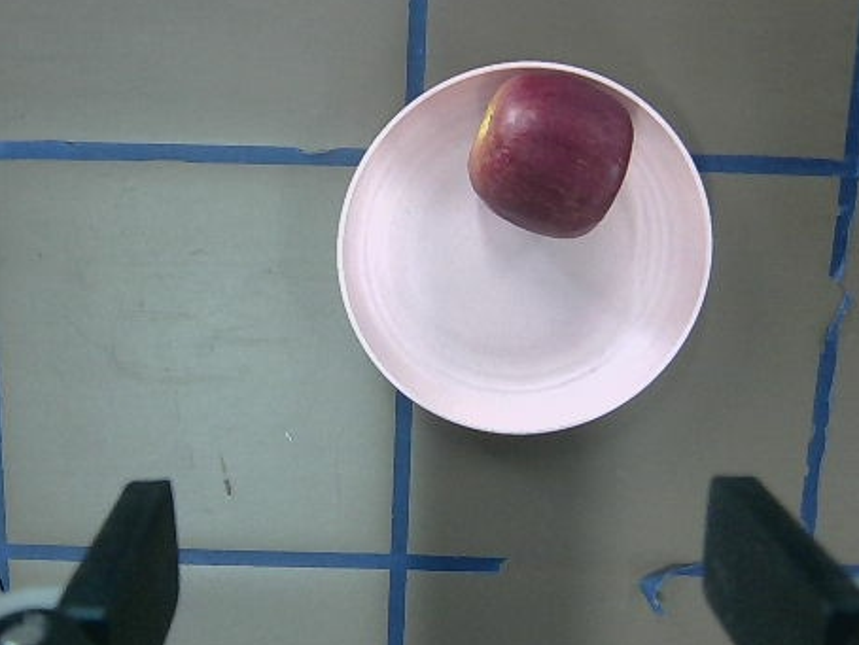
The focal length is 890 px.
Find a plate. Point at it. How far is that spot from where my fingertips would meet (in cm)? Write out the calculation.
Where the fingertips would meet: at (438, 502), depth ≈ 15.9 cm
Plate: at (513, 330), depth ≈ 49.5 cm
Ahead = object depth - fingertip depth = 49.5 - 15.9 = 33.6 cm
Right of the fingertips ≈ 6.6 cm
Down from the fingertips ≈ -1.5 cm
Straight-line distance = √(ahead² + right² + down²) = √(33.6² + 6.6² + (-1.5)²) = 34.3 cm
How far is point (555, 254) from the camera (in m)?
0.49
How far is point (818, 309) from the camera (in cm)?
49.9
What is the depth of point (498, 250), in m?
0.49
